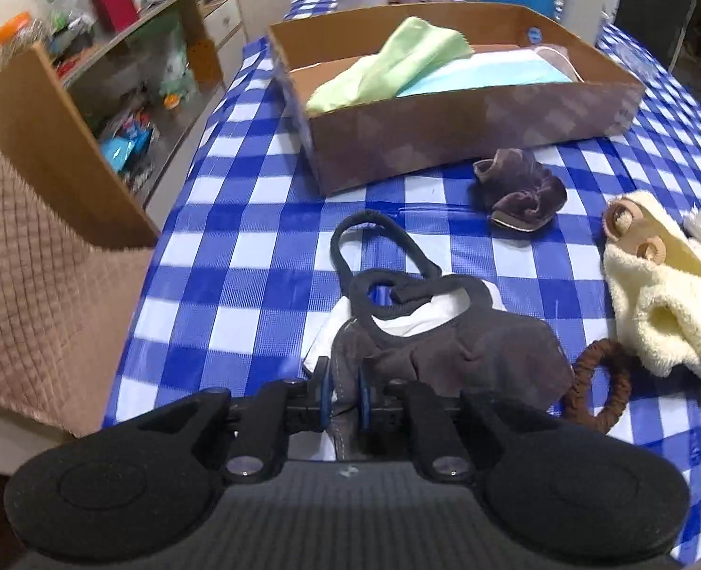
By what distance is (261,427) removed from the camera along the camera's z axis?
0.243 ft

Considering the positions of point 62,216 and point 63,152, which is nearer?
point 63,152

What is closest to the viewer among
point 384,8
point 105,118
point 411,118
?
point 411,118

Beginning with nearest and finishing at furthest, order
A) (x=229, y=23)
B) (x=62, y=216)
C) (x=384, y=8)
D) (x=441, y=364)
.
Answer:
(x=441, y=364) < (x=384, y=8) < (x=62, y=216) < (x=229, y=23)

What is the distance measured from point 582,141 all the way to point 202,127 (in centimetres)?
98.0

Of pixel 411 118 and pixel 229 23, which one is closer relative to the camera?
pixel 411 118

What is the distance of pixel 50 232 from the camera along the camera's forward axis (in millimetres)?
549

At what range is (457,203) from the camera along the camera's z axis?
22.8 centimetres

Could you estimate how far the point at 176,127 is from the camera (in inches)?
32.48

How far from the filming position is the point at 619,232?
0.598ft

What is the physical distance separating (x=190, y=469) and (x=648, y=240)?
249mm

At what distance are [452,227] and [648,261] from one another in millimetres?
129

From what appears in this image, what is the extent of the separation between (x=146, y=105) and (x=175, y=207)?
915 millimetres

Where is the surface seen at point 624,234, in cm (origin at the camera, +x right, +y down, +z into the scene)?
(17.8, -3.2, 17.5)

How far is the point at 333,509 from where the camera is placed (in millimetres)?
50

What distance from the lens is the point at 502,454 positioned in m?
0.060

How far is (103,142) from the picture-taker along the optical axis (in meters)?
0.674

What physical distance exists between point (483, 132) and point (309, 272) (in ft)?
0.519

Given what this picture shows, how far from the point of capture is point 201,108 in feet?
2.904

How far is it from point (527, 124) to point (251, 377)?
0.261m

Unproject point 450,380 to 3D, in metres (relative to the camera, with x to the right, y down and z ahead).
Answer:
(0.042, 0.041, 0.141)

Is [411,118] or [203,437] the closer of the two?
[203,437]

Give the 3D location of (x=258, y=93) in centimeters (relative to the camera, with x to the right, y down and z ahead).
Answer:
(-9.6, -19.9, 32.0)
